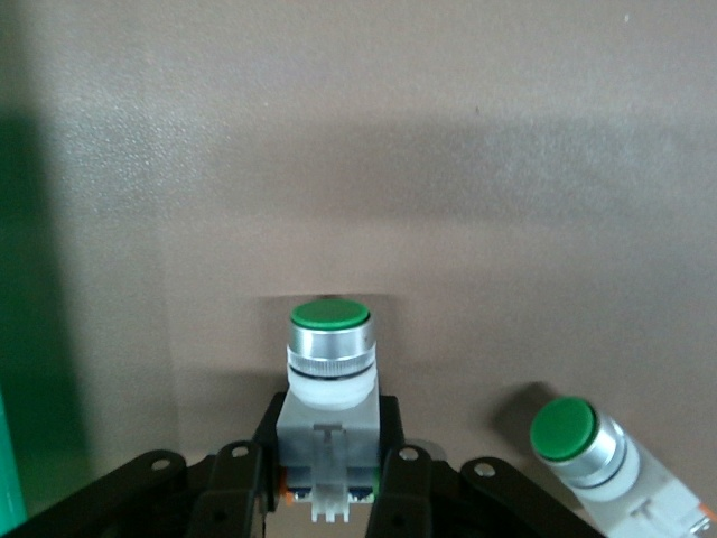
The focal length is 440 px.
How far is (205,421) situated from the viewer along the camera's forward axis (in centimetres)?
16.0

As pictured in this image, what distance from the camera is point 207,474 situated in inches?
4.58

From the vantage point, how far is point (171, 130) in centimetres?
13.3

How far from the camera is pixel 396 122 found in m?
0.14

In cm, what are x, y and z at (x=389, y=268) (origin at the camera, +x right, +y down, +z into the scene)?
(0.9, -0.2, 14.9)

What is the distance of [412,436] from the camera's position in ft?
0.55

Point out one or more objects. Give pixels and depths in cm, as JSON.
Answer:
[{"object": "green cap", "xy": [584, 443], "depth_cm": 14.3}, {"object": "green-capped button", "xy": [328, 336], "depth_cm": 12.7}]

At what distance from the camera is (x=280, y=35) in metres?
0.13

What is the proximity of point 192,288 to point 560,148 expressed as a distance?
131 millimetres

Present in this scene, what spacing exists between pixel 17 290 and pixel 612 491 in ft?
0.69

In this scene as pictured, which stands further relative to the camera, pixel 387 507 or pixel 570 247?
pixel 570 247

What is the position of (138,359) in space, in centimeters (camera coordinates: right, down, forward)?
(-7.8, 3.0, 15.1)

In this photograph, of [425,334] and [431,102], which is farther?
[425,334]

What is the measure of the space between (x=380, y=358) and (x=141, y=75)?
0.12 metres

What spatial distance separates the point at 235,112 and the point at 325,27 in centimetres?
3.7

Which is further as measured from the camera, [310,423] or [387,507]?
[310,423]

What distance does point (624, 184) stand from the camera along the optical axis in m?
0.15

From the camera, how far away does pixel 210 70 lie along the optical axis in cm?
12.9
